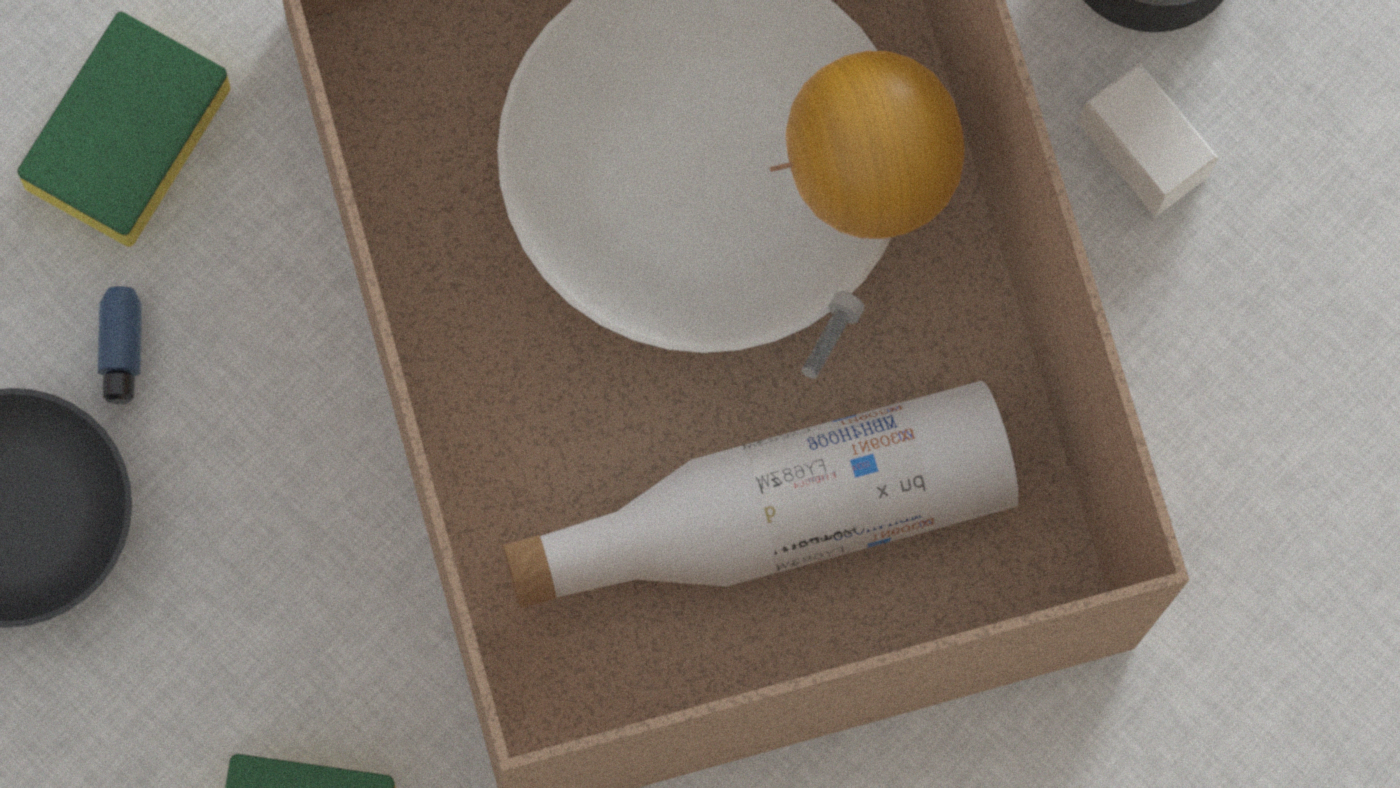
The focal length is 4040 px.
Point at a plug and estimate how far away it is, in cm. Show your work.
Position in the image: (119, 343)
Opposite edges: (118, 403), (121, 286)
Size in pixels = √((121 - 118)² + (403 - 286)²) = 117 px
Physical size ≈ 5.5 cm
Depth = focal length × physical size / size in pixels = 4040 × 5.5 / 117 = 189.9 cm
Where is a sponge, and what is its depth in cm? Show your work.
Position in the image: (124, 129)
Opposite edges: (70, 214), (178, 42)
Size in pixels = √((178 - 70)² + (214 - 42)²) = 203 px
Physical size ≈ 9.6 cm
Depth = focal length × physical size / size in pixels = 4040 × 9.6 / 203 = 191.1 cm
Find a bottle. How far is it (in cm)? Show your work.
Position in the image: (789, 501)
Opposite edges: (511, 577), (1007, 441)
Size in pixels = √((1007 - 511)² + (577 - 441)²) = 514 px
Physical size ≈ 23.2 cm
Depth = focal length × physical size / size in pixels = 4040 × 23.2 / 514 = 182.4 cm
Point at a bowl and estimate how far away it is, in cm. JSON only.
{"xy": [677, 168], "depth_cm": 190.4}
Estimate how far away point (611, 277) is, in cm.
187.9
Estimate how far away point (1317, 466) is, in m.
1.888
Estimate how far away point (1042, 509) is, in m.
1.876
